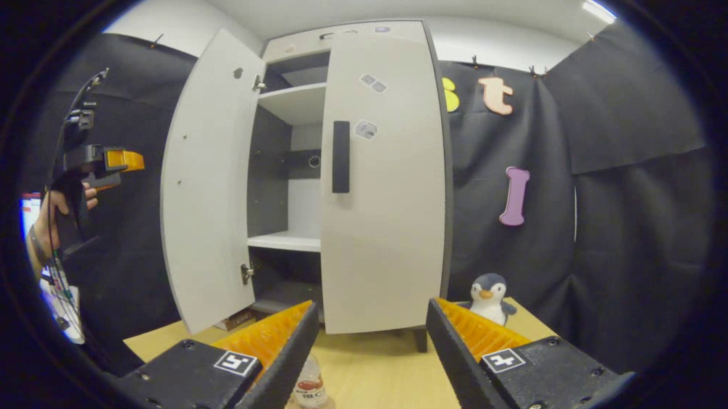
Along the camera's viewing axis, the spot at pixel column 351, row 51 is 19 inches out.
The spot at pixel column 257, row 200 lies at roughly 25 inches from the camera.
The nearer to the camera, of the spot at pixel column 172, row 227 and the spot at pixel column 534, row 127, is the spot at pixel column 172, row 227.
